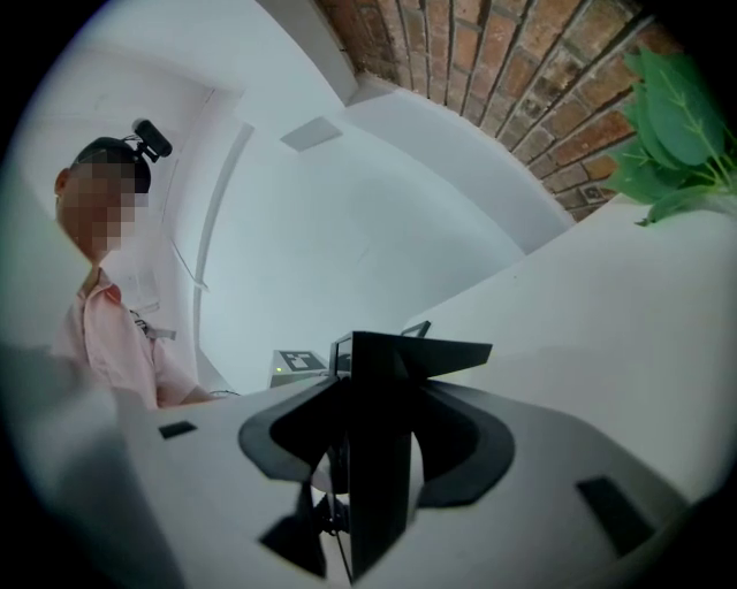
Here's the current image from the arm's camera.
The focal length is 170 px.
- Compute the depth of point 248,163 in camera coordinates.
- 75 cm
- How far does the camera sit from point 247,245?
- 87 cm
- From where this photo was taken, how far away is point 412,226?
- 63 cm
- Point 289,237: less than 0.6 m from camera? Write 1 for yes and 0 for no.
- 0
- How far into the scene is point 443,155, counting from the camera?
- 42 cm
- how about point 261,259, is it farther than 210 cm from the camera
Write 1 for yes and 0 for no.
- 0
